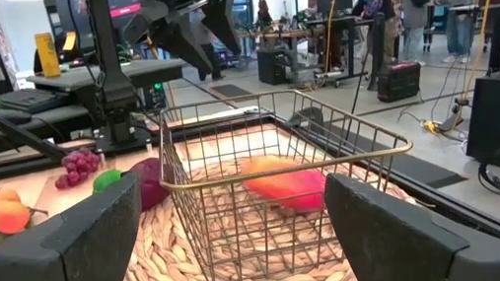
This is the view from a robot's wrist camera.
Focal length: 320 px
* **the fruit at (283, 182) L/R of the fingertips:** Right
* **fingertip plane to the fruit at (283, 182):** 24.9cm
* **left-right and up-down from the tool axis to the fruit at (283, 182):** 8.2cm right / 14.2cm down
